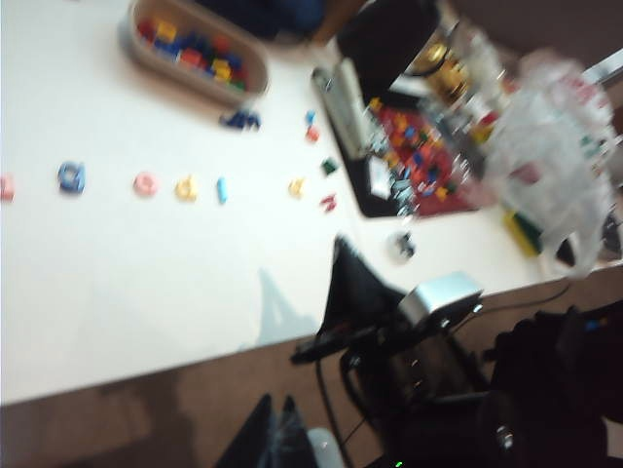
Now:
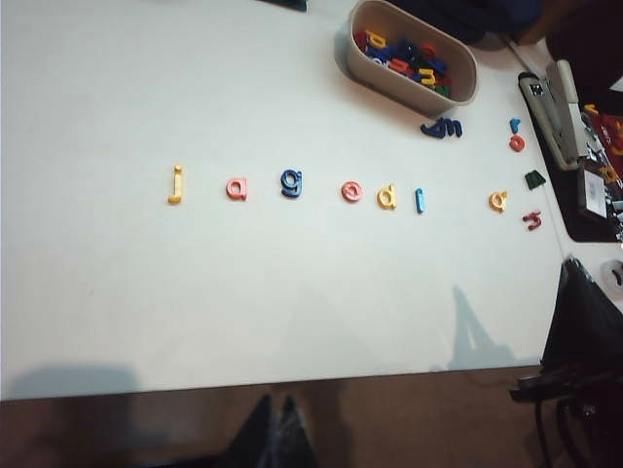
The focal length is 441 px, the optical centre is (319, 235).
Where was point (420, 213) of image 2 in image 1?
[222, 202]
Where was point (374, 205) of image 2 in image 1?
[172, 197]
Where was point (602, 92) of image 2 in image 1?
[383, 90]
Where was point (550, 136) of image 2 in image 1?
[340, 128]
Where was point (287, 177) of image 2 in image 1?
[66, 172]
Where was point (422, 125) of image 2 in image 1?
[221, 116]
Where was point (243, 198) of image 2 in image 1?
[10, 196]
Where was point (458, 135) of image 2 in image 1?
[256, 126]
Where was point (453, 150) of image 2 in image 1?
[252, 141]
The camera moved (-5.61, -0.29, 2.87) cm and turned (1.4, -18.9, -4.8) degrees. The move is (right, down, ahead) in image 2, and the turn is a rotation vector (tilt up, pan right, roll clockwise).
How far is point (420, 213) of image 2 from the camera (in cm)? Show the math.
Match in image 1: (222, 202)
Lens distortion: small
Without the rotation = (222, 202) rotated by (-1.4, 18.9, 4.8) degrees = (372, 212)
Parallax in x = 372 − 420 = -48 px
Pixels from centre = 372 − 319 = 53 px
Depth = (focal length × move right − pixels from centre × move ahead) ÷ parallax = (441 × (-5.61) − 53 × 2.87) ÷ (-48) = (-2474.01 − 152.11) ÷ (-48) = -2626.12 ÷ (-48) = 54.7 cm
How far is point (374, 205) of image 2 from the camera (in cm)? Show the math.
Match in image 1: (172, 197)
Lens distortion: small
Without the rotation = (172, 197) rotated by (-1.4, 18.9, 4.8) degrees = (326, 204)
Parallax in x = 326 − 374 = -48 px
Pixels from centre = 326 − 319 = 7 px
Depth = (focal length × move right − pixels from centre × move ahead) ÷ parallax = (441 × (-5.61) − 7 × 2.87) ÷ (-48) = (-2474.01 − 20.09) ÷ (-48) = -2494.1 ÷ (-48) = 52.0 cm
